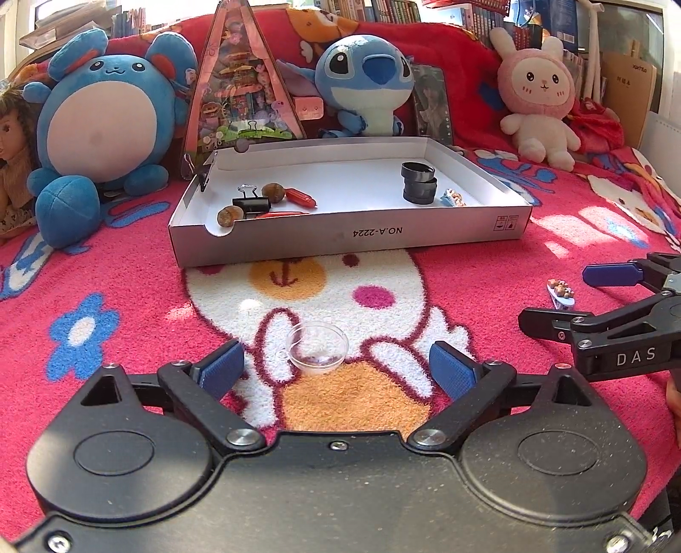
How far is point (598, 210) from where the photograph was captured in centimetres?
34.2

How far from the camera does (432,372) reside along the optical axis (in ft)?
0.462

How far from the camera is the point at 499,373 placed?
0.086m

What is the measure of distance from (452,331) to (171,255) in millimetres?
214

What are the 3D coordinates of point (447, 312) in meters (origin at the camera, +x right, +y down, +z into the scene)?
(0.068, 0.028, 0.190)

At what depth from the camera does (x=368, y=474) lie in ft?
0.161

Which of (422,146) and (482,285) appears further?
(422,146)

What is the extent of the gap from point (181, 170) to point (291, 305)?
0.307m

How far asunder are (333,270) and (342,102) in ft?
0.964

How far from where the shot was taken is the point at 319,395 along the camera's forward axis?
0.142 meters

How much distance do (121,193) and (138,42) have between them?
0.737 ft

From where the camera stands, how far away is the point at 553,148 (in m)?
0.473

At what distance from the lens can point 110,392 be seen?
7.5cm

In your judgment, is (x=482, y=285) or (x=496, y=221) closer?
(x=482, y=285)

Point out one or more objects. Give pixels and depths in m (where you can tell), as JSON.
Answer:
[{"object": "pink rabbit", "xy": [539, 98], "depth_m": 0.448}, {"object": "clear plastic cup", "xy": [317, 347]}, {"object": "triangular diorama", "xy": [238, 94], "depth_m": 0.358}, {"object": "bear hair clip", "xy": [452, 199]}, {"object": "binder clip", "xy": [251, 204], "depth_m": 0.273}, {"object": "white cardboard tray", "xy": [353, 238], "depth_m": 0.228}]

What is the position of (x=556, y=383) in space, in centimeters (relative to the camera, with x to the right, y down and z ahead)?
(6.6, 3.5, 7.5)

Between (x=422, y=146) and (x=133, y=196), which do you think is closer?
(x=133, y=196)

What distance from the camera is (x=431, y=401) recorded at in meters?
0.139
